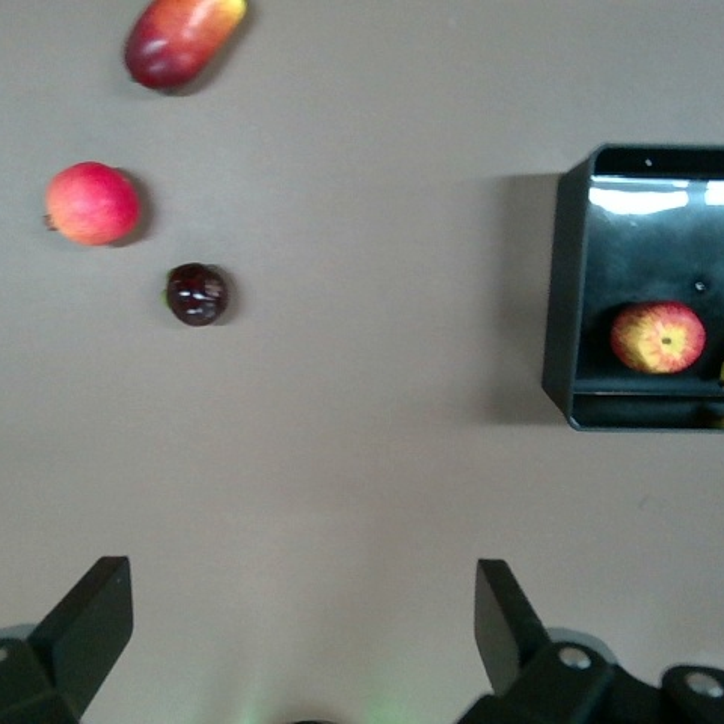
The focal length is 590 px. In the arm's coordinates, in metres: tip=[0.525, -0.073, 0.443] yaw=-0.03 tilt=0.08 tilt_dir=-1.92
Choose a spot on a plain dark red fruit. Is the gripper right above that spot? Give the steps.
Plain dark red fruit: pixel (195, 285)
Where the gripper would land: (340, 357)
Error right in the image ~ -0.134 m
Error up in the image ~ 0.078 m
Image right, in the arm's axes = (cos(yaw), sin(yaw)) = (cos(-0.03), sin(-0.03)) = (1.000, -0.030)
Image up, in the arm's axes = (-sin(yaw), cos(yaw)) = (0.030, 1.000)
Move = error right * image right + error up * image up = -0.134 * (1.000, -0.030) + 0.078 * (0.030, 1.000) = (-0.132, 0.082) m
Goal = tip + move = (0.525, -0.073) + (-0.132, 0.082) = (0.393, 0.009) m
Length of the move = sqrt((-0.132)**2 + 0.082**2) = 0.155 m
Lined up (within 0.02 m)? 0.155 >= 0.02, so no
